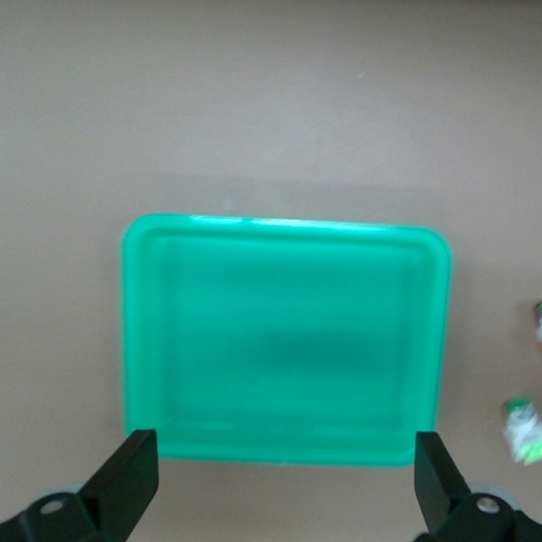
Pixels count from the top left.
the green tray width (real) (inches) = 13.2
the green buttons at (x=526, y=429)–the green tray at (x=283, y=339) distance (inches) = 11.7
